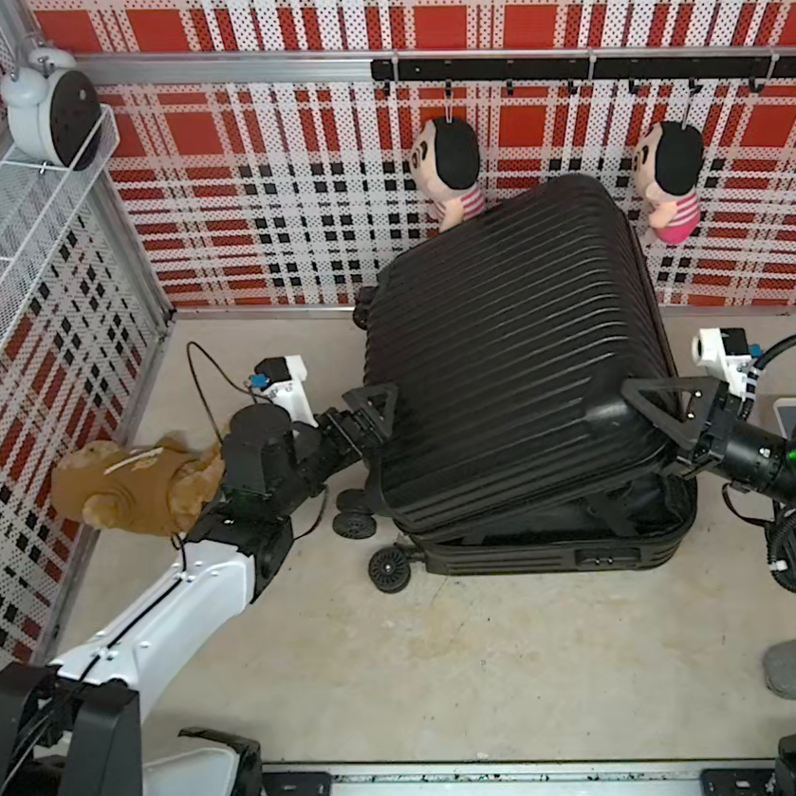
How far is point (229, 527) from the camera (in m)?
0.640
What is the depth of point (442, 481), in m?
0.716
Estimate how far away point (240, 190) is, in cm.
109.1
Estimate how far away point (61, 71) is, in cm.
81.4
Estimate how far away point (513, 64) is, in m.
0.890
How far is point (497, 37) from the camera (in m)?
0.908
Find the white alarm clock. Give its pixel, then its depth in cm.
(55, 113), 80.8 cm
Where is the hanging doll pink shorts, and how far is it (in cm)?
(668, 157), 97.3 cm
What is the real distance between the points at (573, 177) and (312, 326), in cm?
56.5
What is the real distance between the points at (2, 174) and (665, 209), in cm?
84.3
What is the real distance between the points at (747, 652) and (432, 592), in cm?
40.2
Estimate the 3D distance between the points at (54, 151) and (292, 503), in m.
0.511
